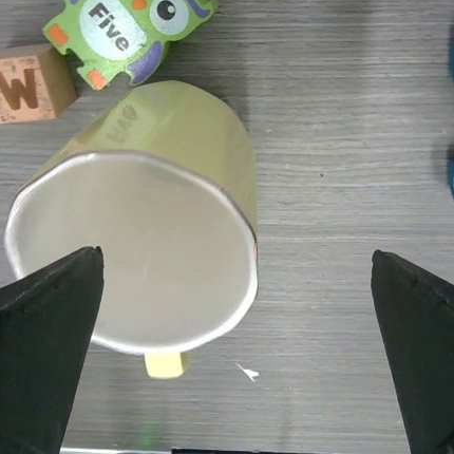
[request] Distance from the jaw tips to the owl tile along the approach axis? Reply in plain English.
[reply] Roughly 11.1 cm ahead of the tips.
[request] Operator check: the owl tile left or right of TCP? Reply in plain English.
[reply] Hmm, left.
